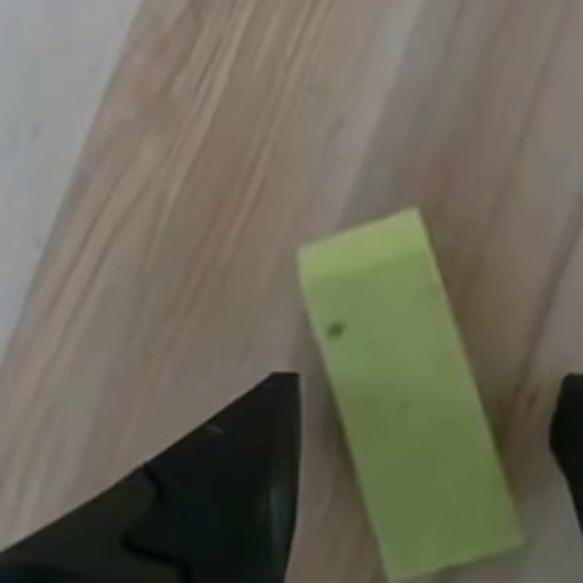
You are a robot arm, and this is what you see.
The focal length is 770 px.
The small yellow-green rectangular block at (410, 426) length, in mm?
Approx. 46 mm.
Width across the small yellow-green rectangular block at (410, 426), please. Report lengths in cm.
Approx. 1.8 cm.
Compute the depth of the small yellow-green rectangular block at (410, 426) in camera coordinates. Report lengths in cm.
Approx. 10.0 cm.
